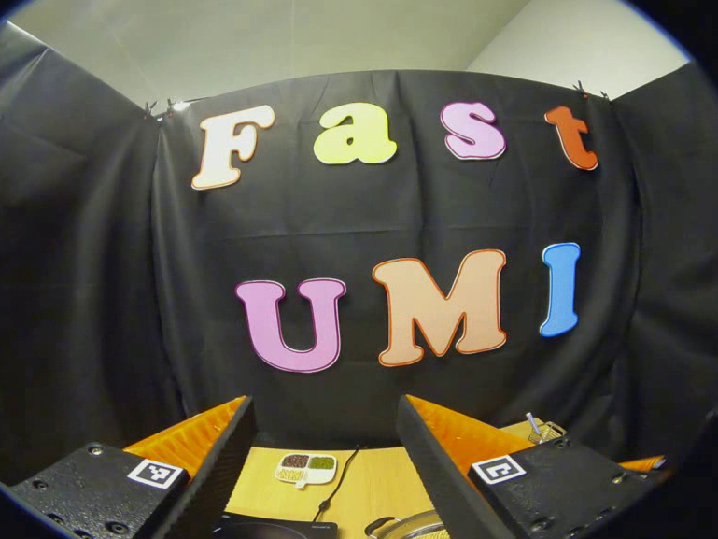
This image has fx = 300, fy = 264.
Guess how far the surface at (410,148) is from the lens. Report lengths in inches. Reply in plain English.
From where the picture was taken, the surface at (410,148) is about 31.1 inches away.

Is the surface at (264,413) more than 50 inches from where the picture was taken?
No.

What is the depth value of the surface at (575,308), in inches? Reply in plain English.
In camera coordinates, the surface at (575,308) has a depth of 29.2 inches.

